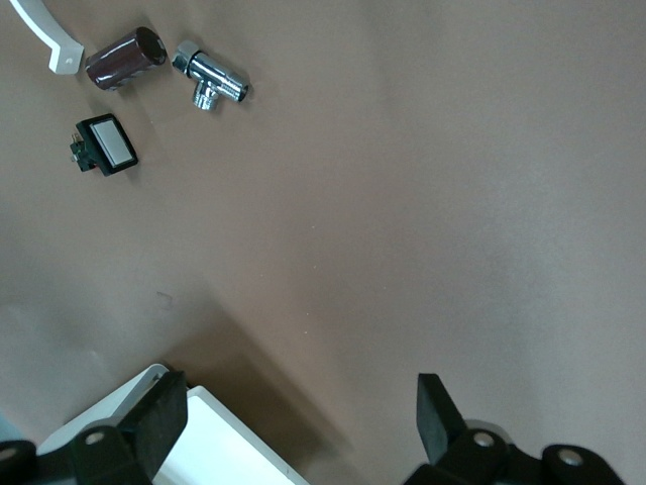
**Order the surface at (571, 138) and the surface at (360, 424) by distance to the camera: which is closest?**
the surface at (571, 138)

**what is distance of the surface at (532, 405) to the camera**
around 38.7 centimetres

**Please tell me the depth of the surface at (115, 456) as seen from the camera.**
around 9.7 centimetres

**Can you tell me which is farther away, the surface at (483, 365) or the surface at (382, 144)?**
the surface at (483, 365)

**How far away does the surface at (494, 267) sit from the point where this was shot?**
around 33.0 centimetres

